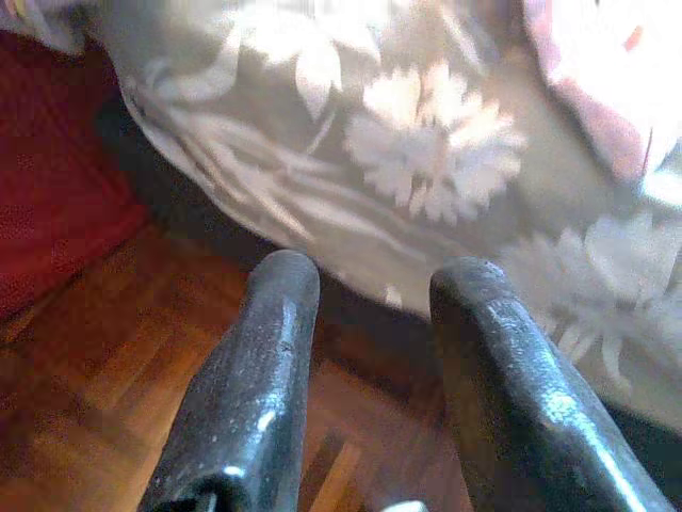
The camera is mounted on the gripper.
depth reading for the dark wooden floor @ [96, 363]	22.5 inches
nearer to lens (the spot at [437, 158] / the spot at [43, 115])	The spot at [437, 158]
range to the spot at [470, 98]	9.6 inches
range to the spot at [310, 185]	12.5 inches
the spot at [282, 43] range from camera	10.5 inches
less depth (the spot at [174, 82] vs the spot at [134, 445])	The spot at [174, 82]
